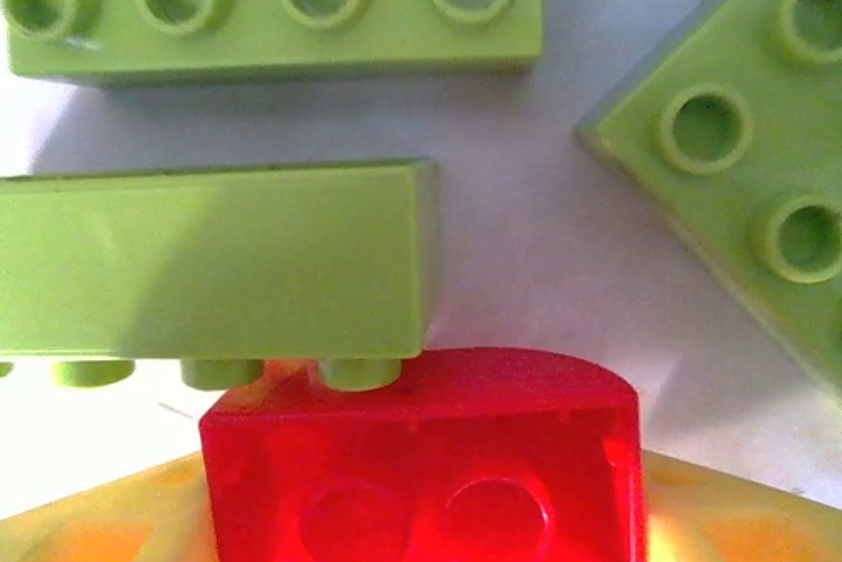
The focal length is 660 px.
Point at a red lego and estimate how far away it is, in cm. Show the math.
Position in the image: (466, 491)
Endpoints: (209, 486), (641, 486)
Apparent size = 641 − 209 = 432 px
Real size ≈ 4.8 cm
Depth = focal length × real size ÷ apparent size = 660 × 4.8 ÷ 432 = 7.3 cm
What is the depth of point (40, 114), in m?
0.098
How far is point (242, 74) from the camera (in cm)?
8.2
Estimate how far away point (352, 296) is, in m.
0.065
